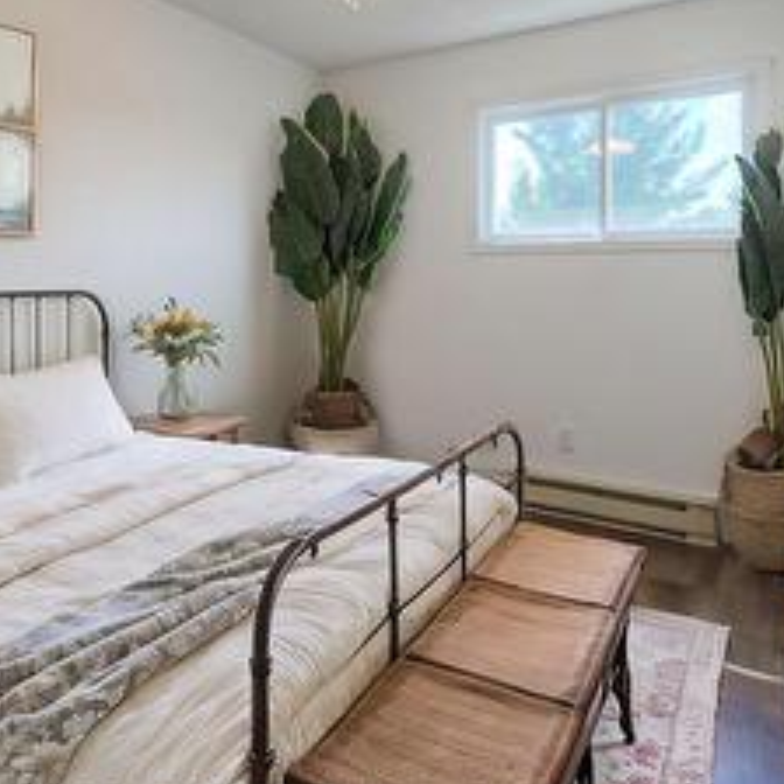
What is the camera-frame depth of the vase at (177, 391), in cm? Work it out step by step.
Edge pixels: (174, 364), (174, 420)
True size parallel to the image plane ≈ 27.2 cm
Apparent size = 420 - 364 = 56 px
Focal length ≈ 730 px
Depth = focal length · true size / apparent size = 730 · 27.2 / 56 = 354.6 cm
